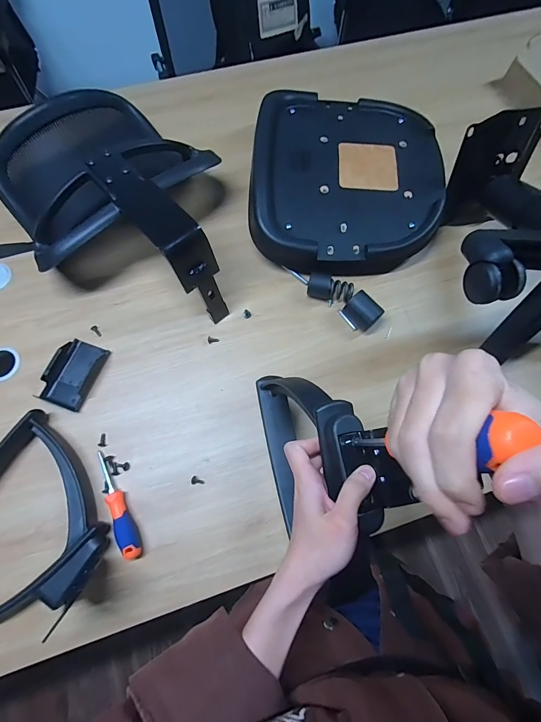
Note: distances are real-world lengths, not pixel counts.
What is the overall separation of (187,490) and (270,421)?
198mm

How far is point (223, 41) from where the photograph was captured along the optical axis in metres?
1.064

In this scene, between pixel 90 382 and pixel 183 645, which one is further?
pixel 90 382

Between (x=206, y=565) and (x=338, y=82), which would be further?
(x=338, y=82)

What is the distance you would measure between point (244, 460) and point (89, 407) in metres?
0.310

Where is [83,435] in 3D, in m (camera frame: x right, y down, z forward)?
(-0.342, 0.137, 0.623)

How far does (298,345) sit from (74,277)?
498 millimetres

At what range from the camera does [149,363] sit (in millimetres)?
678

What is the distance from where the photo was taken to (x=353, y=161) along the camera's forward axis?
0.742 m

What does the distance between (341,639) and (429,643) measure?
0.087m

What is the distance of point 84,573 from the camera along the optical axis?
522 millimetres

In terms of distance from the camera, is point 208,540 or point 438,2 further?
point 438,2

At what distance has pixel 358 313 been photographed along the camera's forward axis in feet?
2.182

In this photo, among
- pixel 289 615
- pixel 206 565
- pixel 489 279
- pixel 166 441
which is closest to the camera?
pixel 289 615

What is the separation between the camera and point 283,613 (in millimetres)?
287

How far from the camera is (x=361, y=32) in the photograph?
175.2 cm

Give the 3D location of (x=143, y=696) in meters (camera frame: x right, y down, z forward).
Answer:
(-0.103, 0.272, 0.277)

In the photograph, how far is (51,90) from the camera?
1.645 meters

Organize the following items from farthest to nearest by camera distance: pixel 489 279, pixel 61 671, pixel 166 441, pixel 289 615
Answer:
1. pixel 61 671
2. pixel 166 441
3. pixel 489 279
4. pixel 289 615

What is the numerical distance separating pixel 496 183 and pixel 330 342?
1.512 feet

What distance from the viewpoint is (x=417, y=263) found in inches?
29.59

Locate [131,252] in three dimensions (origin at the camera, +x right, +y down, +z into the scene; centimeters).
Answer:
(-30.1, -23.4, 73.7)

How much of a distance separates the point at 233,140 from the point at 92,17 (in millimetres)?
1563
